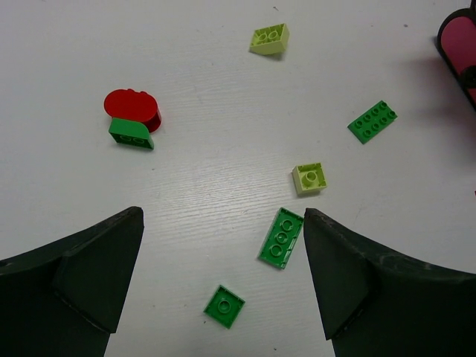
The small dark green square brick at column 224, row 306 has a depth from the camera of 308 mm.
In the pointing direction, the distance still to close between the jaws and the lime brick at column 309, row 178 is 148 mm.
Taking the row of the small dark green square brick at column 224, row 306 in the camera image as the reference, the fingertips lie above it.
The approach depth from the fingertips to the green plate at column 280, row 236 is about 84 mm.
